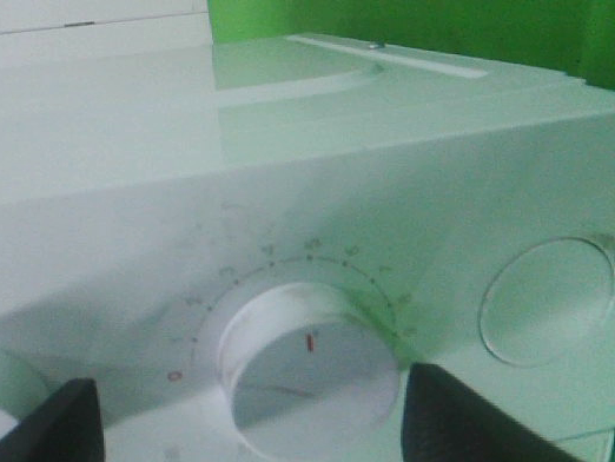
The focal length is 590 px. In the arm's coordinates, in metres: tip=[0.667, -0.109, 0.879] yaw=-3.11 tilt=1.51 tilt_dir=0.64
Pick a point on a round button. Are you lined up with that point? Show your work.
Round button: pixel (547, 301)
Spot straight below the gripper: (244, 414)
Gap right in the picture: about -0.023 m, after correcting for the viewing angle (in raw pixels, the point is right of the landing spot)
Gap up in the picture: about -0.001 m
Picture right, in the arm's axes = (cos(yaw), sin(yaw)) = (cos(-3.11), sin(-3.11)) = (-1.000, -0.032)
Picture up, in the arm's axes = (-sin(yaw), cos(yaw)) = (0.032, -1.000)
Move = gap right * picture right + gap up * picture up = -0.023 * (-1.000, -0.032) + (-0.001) * (0.032, -1.000) = (0.023, 0.002) m
Goal = tip + move = (0.667, -0.109) + (0.023, 0.002) = (0.690, -0.107) m
Distance to move = sqrt(0.023^2 + 0.002^2) = 0.023 m
Lined up (within 0.02 m)? 0.023 >= 0.02, so no
